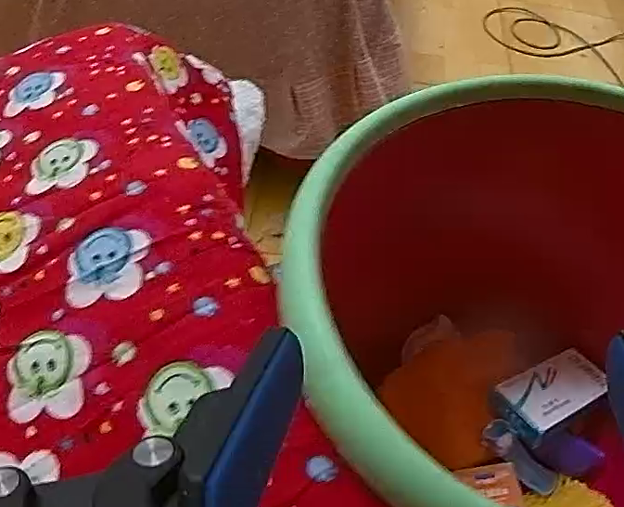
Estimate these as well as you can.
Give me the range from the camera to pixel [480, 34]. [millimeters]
1349mm.

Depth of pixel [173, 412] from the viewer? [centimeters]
Depth: 18.9cm.

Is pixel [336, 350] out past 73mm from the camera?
yep

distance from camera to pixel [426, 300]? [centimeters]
About 39.5cm from the camera.

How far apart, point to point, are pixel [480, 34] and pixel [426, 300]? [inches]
I get 46.3in.

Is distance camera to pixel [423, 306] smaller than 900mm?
yep

